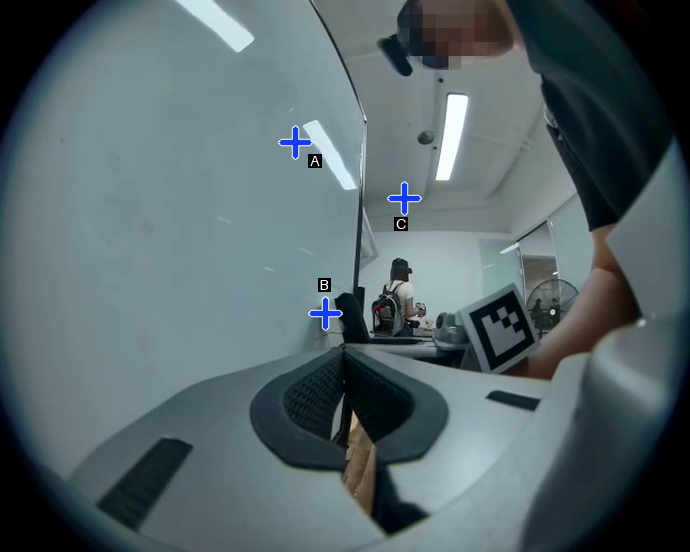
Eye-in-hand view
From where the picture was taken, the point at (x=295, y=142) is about 0.15m away.
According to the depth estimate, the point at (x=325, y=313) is 0.19m from the camera.
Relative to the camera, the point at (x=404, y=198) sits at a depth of 3.41m.
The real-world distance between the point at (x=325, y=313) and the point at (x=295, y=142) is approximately 0.20m.
